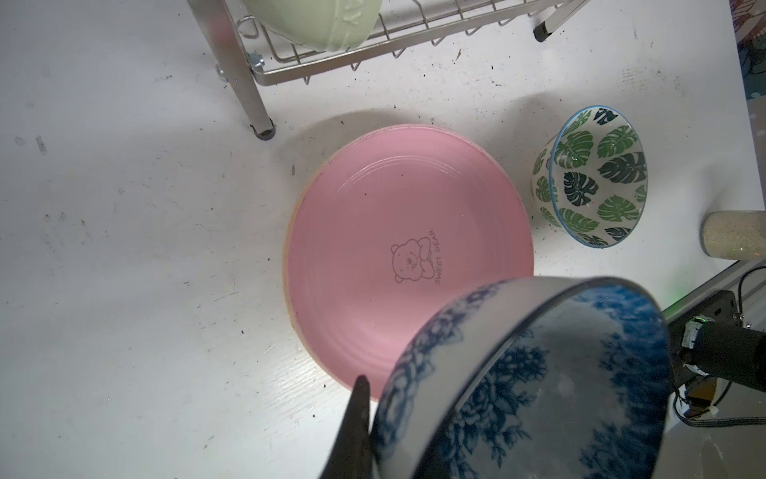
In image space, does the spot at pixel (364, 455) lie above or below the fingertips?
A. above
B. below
B.
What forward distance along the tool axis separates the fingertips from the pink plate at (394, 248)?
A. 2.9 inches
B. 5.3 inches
B.
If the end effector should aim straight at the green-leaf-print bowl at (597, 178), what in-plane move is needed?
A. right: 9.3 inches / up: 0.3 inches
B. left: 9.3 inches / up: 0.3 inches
A.
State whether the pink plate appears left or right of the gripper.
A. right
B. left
A.
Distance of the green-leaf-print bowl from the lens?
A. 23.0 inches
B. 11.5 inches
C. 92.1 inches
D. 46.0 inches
B.
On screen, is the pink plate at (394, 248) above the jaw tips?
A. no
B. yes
B.
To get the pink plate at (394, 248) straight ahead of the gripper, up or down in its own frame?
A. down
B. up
A.
